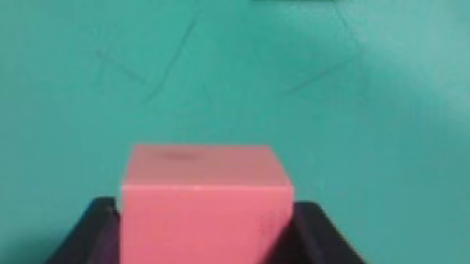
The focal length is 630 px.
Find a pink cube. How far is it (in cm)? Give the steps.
Position in the image: (206, 208)
Endpoints: (120, 245), (285, 247)
Size in the image = √((285 − 120)² + (247 − 245)²) = 165 px
Actual size ≈ 2.8 cm
Depth = focal length × actual size / size in the image = 630 × 2.8 / 165 = 10.7 cm
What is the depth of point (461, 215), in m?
0.209
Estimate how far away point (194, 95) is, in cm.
22.4
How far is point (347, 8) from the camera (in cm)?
21.0
